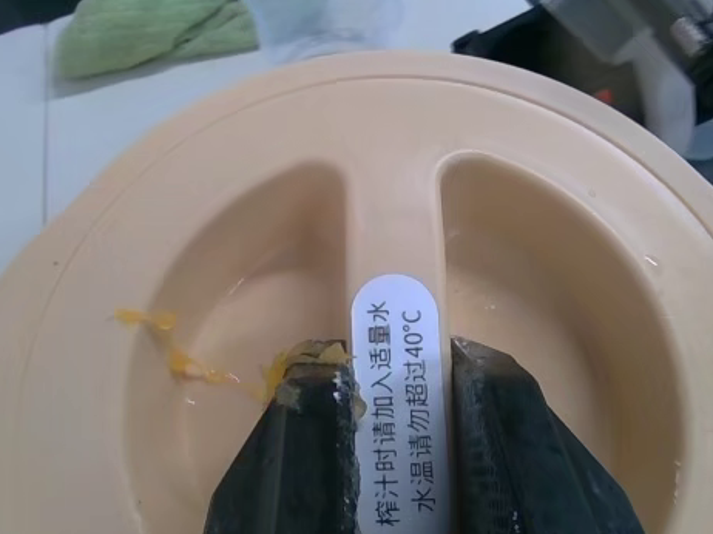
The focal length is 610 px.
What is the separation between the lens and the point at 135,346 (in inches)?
3.94

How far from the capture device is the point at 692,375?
0.098 metres

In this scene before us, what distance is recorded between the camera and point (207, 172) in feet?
0.374

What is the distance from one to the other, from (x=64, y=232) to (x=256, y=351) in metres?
0.041

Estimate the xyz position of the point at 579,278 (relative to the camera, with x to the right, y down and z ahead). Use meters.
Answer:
(0.042, 0.002, 0.116)

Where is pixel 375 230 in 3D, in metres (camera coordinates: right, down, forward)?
(0.003, -0.006, 0.103)

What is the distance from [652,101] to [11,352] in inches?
6.41

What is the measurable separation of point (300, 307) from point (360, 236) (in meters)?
0.022

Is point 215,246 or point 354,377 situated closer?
point 354,377

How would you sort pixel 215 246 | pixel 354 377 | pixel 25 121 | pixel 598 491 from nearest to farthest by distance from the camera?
1. pixel 598 491
2. pixel 354 377
3. pixel 215 246
4. pixel 25 121

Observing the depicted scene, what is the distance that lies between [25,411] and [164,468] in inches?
0.95

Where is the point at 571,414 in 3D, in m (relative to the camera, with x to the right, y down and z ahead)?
(0.039, 0.027, 0.109)

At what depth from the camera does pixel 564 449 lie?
6.8 centimetres

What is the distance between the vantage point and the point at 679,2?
0.135 metres

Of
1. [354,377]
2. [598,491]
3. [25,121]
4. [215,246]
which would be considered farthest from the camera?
[25,121]

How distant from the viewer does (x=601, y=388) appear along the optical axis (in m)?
0.110

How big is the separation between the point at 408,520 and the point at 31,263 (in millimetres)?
79

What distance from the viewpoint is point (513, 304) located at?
4.74 inches

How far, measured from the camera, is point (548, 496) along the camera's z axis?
0.203 feet

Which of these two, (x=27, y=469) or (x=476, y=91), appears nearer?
(x=27, y=469)

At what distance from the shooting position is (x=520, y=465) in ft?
0.214

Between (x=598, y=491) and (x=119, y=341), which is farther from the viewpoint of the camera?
(x=119, y=341)

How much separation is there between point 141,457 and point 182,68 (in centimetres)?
44.4
